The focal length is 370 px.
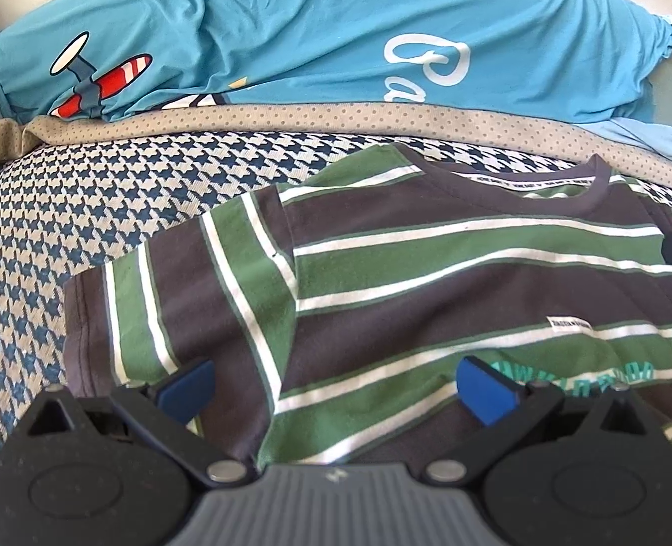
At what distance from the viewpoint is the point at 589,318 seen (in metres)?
0.187

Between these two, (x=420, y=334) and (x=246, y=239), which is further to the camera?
(x=246, y=239)

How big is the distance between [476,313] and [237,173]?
200 millimetres

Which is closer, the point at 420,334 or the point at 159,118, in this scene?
the point at 420,334

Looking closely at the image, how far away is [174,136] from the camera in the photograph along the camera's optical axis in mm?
313

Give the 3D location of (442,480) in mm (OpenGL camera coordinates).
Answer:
(19, -37, -57)

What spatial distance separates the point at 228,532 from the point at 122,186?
300mm

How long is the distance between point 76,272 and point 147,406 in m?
0.203

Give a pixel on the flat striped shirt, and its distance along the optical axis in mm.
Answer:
(428, 280), 199 mm

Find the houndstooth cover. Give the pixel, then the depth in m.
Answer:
[30,239], 0.236 m

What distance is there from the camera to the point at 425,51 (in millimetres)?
277

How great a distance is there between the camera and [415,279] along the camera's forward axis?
0.201 m

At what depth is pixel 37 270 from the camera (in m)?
0.220

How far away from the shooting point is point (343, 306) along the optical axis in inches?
7.75

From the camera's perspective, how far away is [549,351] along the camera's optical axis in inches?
6.71

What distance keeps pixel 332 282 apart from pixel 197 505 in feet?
0.512

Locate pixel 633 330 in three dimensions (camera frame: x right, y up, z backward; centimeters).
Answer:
(18.9, -3.6, -17.8)

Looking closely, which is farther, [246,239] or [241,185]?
[241,185]

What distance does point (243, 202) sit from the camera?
9.44 inches
